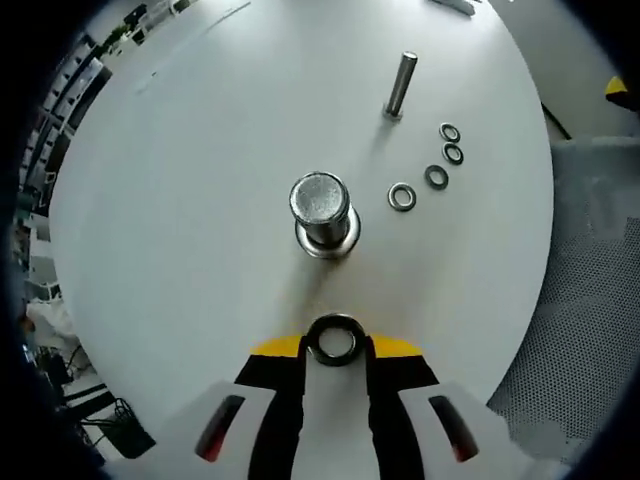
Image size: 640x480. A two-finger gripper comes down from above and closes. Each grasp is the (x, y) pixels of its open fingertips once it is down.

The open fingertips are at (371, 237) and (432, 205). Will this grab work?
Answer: No

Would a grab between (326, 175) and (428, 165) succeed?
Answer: No

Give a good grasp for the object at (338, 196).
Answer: [[281, 230], [368, 208]]

